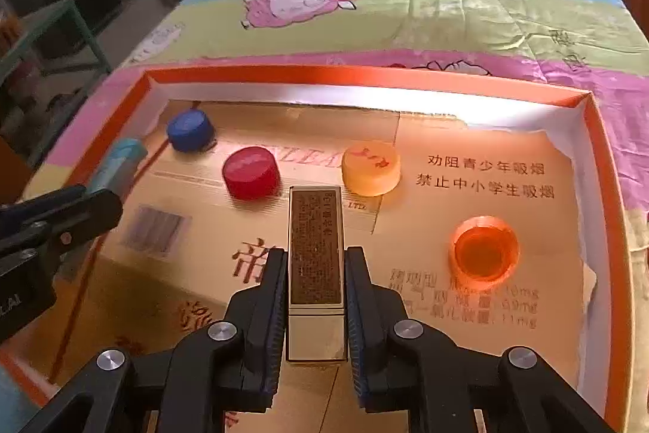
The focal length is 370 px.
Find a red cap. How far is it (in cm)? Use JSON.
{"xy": [252, 173], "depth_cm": 18.8}
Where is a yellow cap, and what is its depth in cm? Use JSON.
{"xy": [372, 167], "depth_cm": 17.8}
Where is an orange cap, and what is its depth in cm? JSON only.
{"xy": [485, 248], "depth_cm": 14.1}
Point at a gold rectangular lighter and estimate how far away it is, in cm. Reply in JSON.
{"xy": [317, 251], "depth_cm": 11.3}
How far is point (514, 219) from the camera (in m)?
0.157
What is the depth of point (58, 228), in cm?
11.9
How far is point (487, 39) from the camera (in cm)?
25.6
